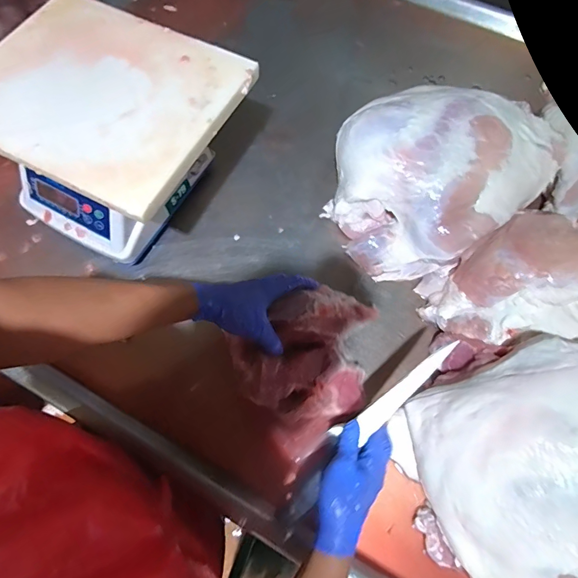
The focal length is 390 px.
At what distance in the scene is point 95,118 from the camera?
54.5 cm

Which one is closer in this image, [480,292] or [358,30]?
[480,292]

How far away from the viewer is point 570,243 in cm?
54.6

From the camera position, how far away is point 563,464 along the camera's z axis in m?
0.418

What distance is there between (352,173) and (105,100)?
38.2 cm

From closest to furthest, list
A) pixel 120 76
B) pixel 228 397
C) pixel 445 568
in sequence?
pixel 445 568 < pixel 120 76 < pixel 228 397

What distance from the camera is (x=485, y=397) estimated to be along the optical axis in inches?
18.79

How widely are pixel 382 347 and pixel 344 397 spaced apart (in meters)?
0.119

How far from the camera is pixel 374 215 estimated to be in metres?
0.649

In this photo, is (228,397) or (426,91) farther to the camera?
(228,397)

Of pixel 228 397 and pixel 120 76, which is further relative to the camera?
pixel 228 397

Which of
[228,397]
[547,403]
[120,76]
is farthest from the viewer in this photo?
[228,397]

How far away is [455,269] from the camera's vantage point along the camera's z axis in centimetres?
62.9

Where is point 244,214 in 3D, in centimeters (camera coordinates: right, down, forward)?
(-7.8, -13.1, 69.2)

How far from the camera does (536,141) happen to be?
2.062ft

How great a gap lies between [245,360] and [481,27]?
90.9 cm

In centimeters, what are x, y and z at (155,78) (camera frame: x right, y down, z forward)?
(-19.6, -30.9, 57.5)

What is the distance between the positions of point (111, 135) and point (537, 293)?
62.3 cm

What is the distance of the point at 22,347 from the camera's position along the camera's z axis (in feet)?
1.140

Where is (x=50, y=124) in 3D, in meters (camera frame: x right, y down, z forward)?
(-0.327, -0.226, 0.536)

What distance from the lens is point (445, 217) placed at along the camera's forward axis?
1.957ft

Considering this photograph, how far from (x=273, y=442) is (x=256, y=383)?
15.6 cm

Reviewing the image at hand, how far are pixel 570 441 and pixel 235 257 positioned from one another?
20.15 inches
